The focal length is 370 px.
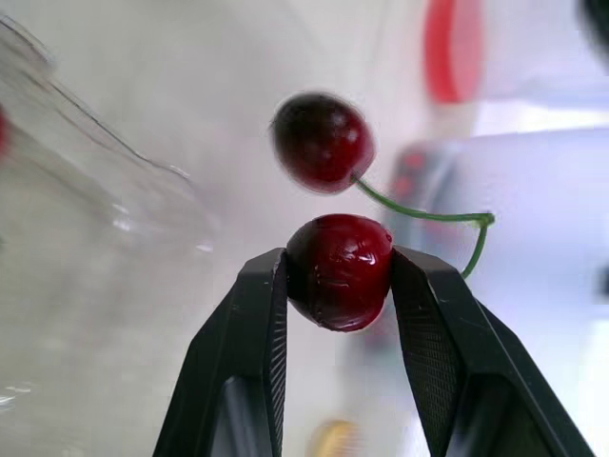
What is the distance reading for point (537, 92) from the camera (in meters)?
0.460

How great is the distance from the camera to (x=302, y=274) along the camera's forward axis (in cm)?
9.4

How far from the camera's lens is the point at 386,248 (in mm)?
96

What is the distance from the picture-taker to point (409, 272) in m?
0.086

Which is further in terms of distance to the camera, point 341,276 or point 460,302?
point 341,276

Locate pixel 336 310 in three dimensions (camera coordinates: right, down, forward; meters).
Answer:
(0.007, 0.020, 0.092)

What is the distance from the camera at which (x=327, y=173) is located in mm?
100

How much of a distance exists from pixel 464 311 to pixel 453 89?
0.551m

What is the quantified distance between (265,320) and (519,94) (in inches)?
21.62

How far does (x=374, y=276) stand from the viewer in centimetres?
9.2

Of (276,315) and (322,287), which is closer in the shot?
(276,315)

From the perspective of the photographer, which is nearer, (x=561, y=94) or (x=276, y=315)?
(x=276, y=315)

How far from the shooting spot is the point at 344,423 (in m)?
0.414

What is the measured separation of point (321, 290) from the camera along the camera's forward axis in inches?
3.59

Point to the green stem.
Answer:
(423, 214)

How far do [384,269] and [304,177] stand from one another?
0.108ft

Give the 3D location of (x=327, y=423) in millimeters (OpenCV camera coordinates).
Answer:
(23, 219, 414)

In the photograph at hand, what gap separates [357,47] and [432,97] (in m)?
0.206
